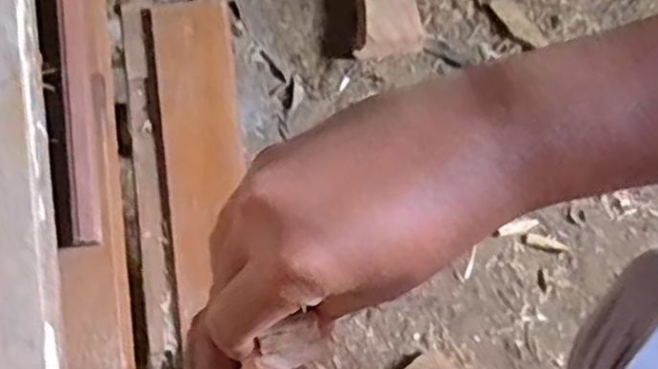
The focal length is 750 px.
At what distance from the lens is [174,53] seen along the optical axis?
929 mm

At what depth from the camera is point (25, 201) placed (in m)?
0.736

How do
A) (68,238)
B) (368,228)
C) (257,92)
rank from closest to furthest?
(368,228) → (68,238) → (257,92)

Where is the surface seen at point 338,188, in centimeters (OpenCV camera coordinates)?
(0.3, 0.2, 27.9)

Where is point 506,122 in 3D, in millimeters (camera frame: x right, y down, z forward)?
(65, -23, 280)

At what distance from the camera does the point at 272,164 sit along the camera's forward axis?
0.293 metres

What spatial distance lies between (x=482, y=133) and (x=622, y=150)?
0.165 feet

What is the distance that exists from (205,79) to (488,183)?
688 mm

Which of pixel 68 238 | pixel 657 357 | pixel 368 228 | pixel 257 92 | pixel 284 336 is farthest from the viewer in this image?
pixel 257 92

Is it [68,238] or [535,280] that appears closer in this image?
[68,238]

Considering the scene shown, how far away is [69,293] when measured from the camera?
2.578 ft

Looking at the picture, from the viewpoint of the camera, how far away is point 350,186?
0.278 m

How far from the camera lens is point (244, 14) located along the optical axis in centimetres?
118.6

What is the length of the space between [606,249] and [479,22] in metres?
0.409

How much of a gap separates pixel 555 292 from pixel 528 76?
729mm

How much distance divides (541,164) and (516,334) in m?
0.698

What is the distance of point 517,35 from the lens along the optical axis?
1164mm

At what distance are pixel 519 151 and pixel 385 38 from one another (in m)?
0.866

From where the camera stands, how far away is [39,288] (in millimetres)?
712

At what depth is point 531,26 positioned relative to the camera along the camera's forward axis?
3.842ft

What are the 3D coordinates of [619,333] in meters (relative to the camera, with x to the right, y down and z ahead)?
(0.242, 0.125, 0.622)

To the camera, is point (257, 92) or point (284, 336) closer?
point (284, 336)

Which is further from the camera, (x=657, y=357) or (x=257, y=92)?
(x=257, y=92)
